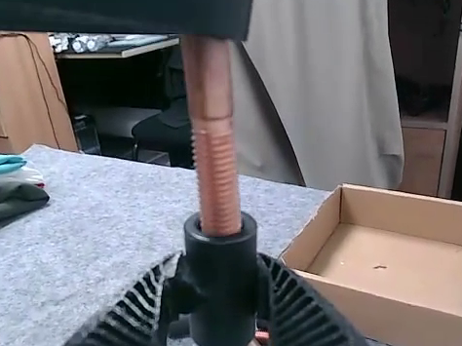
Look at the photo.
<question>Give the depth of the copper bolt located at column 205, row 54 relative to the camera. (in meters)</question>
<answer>0.100m</answer>
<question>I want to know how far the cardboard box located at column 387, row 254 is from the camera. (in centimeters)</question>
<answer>38.8cm</answer>
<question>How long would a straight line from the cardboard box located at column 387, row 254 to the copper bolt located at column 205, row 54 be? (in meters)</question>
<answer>0.327m</answer>
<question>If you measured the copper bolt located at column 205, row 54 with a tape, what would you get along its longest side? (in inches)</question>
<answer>1.9in</answer>
